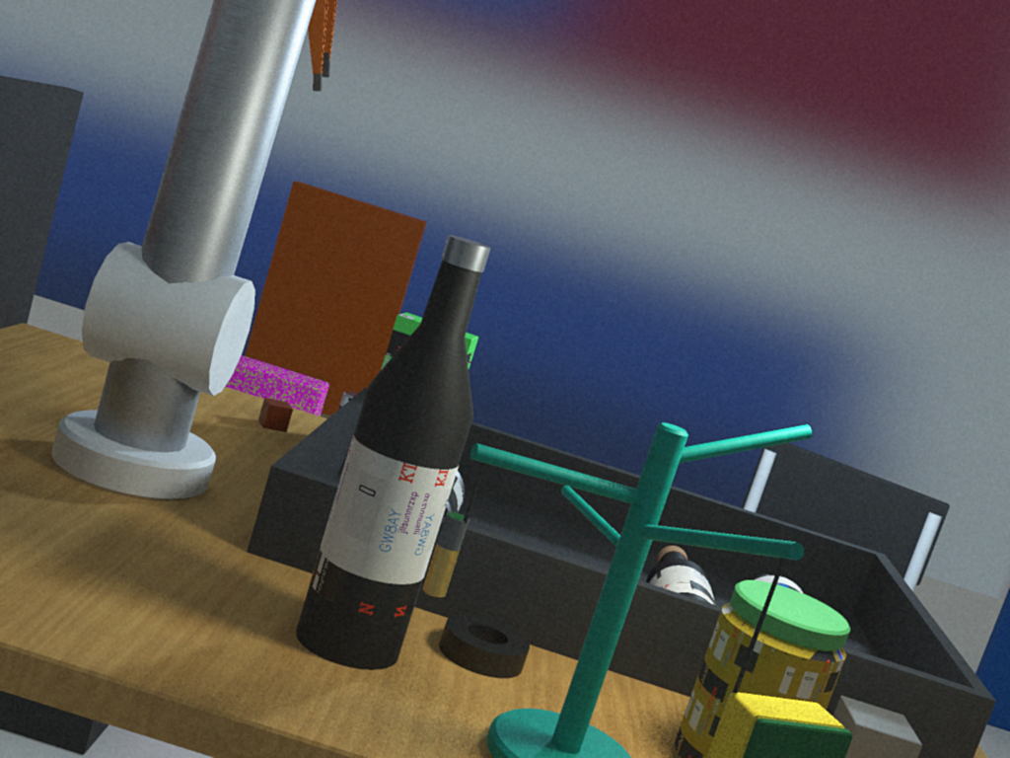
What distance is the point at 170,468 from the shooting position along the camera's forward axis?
3.488 ft

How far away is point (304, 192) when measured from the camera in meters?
4.415

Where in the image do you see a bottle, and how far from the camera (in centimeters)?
(396, 481), 84.4 centimeters

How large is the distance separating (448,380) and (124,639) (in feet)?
0.874

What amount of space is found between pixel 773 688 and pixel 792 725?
191 millimetres

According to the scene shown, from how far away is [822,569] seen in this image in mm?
1376

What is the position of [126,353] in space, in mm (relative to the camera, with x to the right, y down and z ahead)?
(-318, -21, 1061)

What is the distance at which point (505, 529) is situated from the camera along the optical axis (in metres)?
1.291

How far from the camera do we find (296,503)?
3.308ft

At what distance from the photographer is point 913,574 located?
8.973 feet

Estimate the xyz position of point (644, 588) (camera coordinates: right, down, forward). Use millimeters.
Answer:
(110, 166, 996)

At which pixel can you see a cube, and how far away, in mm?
(275, 415), 1396 mm

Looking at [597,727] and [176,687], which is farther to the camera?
[597,727]

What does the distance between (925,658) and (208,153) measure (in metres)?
0.763

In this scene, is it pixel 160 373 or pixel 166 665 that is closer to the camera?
pixel 166 665

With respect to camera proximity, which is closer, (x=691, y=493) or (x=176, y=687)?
(x=176, y=687)

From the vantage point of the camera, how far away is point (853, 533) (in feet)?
9.184

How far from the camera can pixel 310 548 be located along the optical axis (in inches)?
39.88

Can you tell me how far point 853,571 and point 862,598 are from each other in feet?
0.098
